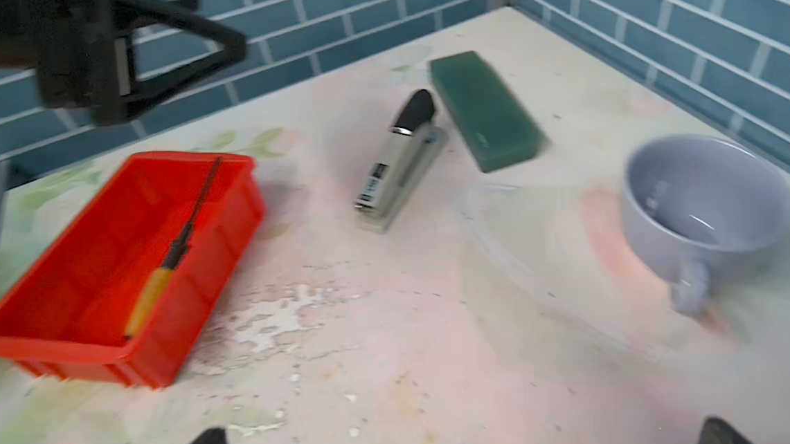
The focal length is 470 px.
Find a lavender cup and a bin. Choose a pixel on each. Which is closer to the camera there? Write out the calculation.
Lavender cup: pixel (716, 249), depth ≈ 31.5 cm
Bin: pixel (68, 299), depth ≈ 39.9 cm
Compare the depths: 31.5 < 39.9
Answer: lavender cup
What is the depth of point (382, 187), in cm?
44.3
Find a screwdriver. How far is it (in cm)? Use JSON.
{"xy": [174, 249], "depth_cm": 40.1}
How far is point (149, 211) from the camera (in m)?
0.47
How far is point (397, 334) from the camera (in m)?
0.38
